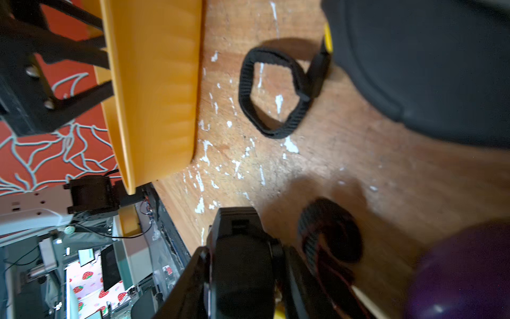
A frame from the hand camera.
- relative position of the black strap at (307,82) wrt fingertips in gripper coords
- Shift 24mm right, 80mm up and 19mm forward.
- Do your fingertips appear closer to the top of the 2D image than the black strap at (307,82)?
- No.
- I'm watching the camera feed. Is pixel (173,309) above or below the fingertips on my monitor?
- Pixel (173,309) appears below the fingertips in the 2D image.
